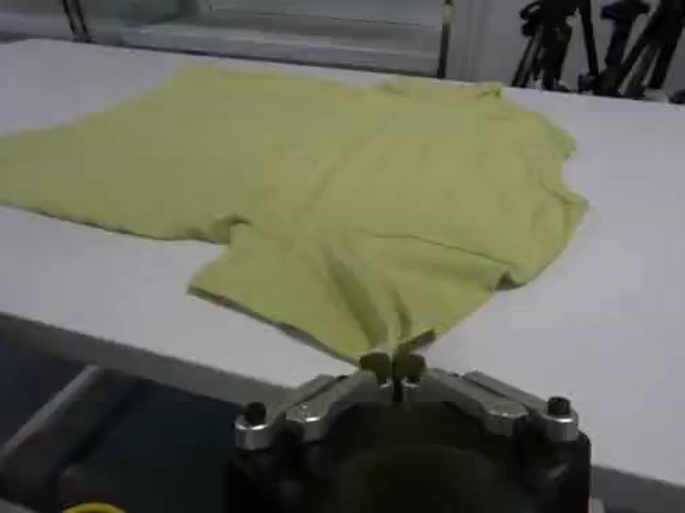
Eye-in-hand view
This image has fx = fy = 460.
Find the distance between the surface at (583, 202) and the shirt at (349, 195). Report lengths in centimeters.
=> 18.6 cm
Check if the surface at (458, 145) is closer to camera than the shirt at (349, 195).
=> Nope
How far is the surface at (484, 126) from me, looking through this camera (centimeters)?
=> 51.3 cm
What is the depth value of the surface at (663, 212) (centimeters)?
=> 35.4 cm
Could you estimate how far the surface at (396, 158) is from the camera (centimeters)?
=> 43.9 cm
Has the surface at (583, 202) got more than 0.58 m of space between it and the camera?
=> Nope
